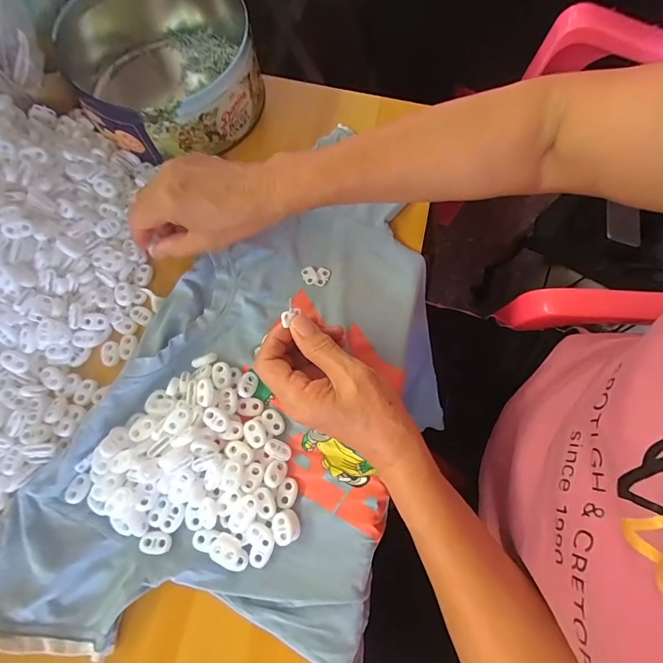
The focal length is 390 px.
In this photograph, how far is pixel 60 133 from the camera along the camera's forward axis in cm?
38.2

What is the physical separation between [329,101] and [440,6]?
1.303 ft

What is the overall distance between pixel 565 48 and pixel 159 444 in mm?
728

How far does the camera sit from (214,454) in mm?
304

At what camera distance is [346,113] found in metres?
0.472

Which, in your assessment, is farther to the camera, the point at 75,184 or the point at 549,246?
the point at 549,246

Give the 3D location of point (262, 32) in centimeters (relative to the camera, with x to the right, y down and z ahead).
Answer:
(-14.0, -61.0, 79.6)

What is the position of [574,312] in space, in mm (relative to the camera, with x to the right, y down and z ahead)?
(258, -21, 416)

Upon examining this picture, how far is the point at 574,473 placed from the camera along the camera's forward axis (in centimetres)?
24.8

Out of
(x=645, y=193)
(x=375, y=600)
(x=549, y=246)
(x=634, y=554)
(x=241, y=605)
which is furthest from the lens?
(x=549, y=246)

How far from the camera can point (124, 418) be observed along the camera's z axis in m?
0.318

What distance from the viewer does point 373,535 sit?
0.991ft

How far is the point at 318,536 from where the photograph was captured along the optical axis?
30.0 centimetres

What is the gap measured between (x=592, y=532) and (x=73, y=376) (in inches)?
15.38

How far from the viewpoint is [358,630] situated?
0.285 metres

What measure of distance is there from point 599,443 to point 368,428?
13.8cm

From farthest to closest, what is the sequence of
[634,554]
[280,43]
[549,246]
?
[280,43]
[549,246]
[634,554]

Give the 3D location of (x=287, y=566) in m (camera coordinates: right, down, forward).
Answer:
(-0.033, 0.176, 0.293)

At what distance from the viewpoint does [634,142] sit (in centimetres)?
23.7

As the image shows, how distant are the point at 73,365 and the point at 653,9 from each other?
88.5 centimetres

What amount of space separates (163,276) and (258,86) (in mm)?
222

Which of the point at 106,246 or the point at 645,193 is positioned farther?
the point at 106,246

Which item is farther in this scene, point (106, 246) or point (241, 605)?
point (106, 246)
